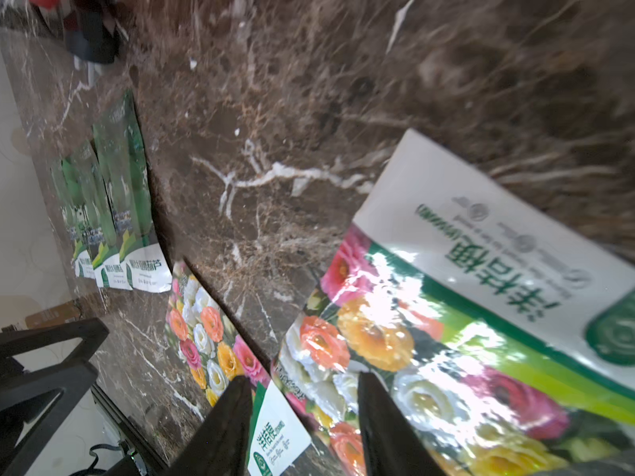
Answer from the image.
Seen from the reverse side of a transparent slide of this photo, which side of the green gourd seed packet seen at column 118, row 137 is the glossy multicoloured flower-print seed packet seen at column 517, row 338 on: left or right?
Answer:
left
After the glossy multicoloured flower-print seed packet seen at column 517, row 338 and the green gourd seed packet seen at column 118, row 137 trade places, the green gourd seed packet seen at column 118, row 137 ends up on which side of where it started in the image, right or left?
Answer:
right
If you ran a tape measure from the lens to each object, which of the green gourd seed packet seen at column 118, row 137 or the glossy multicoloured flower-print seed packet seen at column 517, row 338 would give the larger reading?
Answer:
the green gourd seed packet
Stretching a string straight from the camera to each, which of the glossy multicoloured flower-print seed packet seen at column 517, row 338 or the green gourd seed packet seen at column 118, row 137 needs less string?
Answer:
the glossy multicoloured flower-print seed packet
